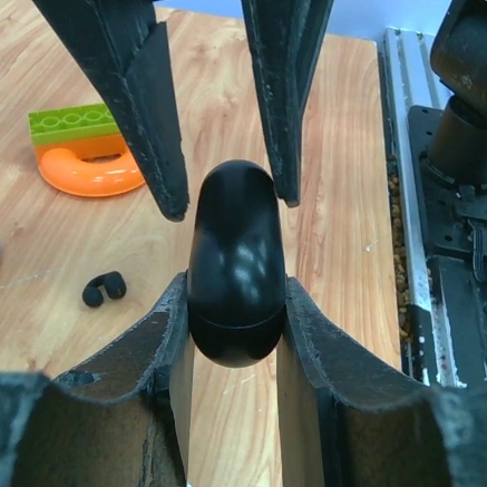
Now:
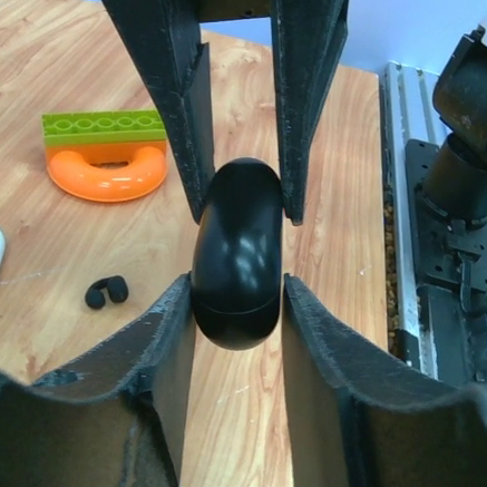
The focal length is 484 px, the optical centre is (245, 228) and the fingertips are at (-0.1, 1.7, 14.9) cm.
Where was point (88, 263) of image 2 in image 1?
[85, 261]
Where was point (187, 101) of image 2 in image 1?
[131, 82]
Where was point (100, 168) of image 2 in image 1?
[93, 163]
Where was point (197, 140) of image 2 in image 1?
[150, 125]
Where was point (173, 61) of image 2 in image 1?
[107, 39]
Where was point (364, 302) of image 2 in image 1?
[372, 279]
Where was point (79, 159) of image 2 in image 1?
[70, 156]
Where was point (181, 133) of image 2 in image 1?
[130, 118]
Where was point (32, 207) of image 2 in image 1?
[26, 209]
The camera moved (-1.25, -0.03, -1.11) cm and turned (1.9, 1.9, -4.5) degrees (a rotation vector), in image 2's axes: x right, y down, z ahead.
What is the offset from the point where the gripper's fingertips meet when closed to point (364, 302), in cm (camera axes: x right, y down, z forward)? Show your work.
Match in image 1: (372, 279)
Lens distortion: small, but the point shifts too little to triangulate reliably
Depth by eye ≈ 34.4 cm
Right of the camera = (x - centre x) · depth / focal length = (364 - 245) · 34.4 / 484 = 8.5 cm
Down from the camera = (y - centre y) · depth / focal length = (302 - 228) · 34.4 / 484 = 5.3 cm
Offset = (right, down, depth) - fingertips = (8.5, 5.3, 34.4) - (-0.1, 1.7, 14.9) = (8.6, 3.6, 19.5) cm
If I closed now, would that point be between the fingertips? no
